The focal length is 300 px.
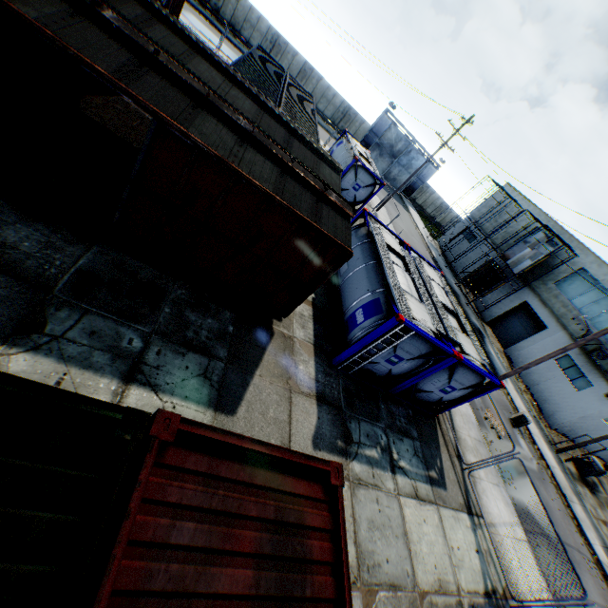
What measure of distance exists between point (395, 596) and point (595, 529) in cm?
1845

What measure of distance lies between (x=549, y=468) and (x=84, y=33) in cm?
2683

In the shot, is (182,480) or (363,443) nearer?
(182,480)

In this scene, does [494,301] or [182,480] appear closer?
[182,480]

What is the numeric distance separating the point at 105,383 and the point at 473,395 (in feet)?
40.2

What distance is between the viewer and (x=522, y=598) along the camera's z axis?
897 cm

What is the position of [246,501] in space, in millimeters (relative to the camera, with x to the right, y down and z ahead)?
(-615, 2109, 3252)

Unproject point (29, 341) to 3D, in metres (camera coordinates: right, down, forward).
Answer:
(-4.81, 0.66, 5.33)

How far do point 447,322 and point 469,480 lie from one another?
5.98 m

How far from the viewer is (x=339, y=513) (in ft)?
12.4

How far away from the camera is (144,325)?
6.89 m

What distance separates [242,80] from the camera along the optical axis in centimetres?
954

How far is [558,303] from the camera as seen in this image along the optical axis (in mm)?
26016

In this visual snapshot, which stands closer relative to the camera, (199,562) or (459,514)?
(199,562)

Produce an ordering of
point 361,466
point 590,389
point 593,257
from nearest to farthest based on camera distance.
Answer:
point 361,466 < point 590,389 < point 593,257

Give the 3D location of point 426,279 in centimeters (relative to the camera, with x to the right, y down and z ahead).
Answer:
(535, -106, 1331)

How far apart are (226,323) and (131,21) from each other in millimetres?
7794

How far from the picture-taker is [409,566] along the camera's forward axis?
25.1ft

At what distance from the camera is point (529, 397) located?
24.6 metres

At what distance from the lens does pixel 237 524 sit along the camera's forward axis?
3.08 metres

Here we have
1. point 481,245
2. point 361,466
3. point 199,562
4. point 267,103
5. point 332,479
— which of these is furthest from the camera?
point 481,245

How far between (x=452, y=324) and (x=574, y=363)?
1889 centimetres

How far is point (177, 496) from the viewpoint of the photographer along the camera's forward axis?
2879 millimetres
